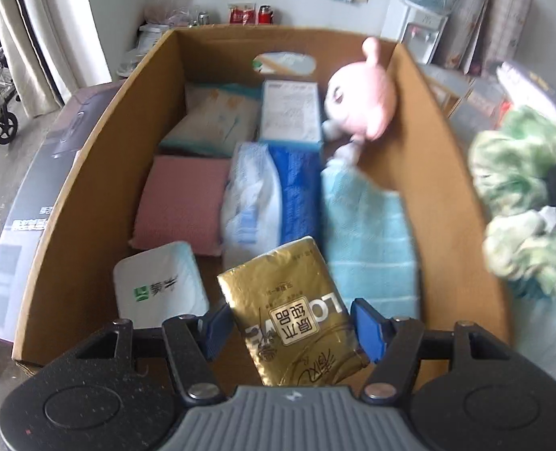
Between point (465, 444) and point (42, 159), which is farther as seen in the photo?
point (42, 159)

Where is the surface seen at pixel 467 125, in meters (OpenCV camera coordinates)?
(0.310, -0.169, 0.406)

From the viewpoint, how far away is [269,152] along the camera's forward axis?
273 mm

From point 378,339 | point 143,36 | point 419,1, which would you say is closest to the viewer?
point 378,339

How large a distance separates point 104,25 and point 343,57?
4.559 ft

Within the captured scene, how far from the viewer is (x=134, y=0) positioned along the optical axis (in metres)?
1.20

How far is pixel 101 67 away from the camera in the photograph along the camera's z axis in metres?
1.17

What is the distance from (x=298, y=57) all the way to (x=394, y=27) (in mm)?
1512

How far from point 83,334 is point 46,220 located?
0.27 meters

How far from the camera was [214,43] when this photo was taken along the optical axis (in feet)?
1.08

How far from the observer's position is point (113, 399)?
2.01 inches

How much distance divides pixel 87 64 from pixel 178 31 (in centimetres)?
131.0

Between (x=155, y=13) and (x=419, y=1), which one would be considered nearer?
(x=419, y=1)

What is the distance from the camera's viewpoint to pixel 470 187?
0.16 m

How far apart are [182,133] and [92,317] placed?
0.709ft

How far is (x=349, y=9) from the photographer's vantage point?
1419 millimetres

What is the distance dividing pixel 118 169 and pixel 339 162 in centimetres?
19.9

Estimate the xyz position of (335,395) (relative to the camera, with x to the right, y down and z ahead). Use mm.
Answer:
(12, 37, 58)

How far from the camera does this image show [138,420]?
0.05 meters

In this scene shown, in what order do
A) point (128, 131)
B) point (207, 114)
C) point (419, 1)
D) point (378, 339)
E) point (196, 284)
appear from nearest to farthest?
point (378, 339)
point (196, 284)
point (128, 131)
point (207, 114)
point (419, 1)

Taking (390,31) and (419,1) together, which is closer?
(419,1)

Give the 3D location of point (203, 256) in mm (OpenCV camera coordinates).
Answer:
(-66, 27, 260)

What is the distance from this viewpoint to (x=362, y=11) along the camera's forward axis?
141.9 centimetres
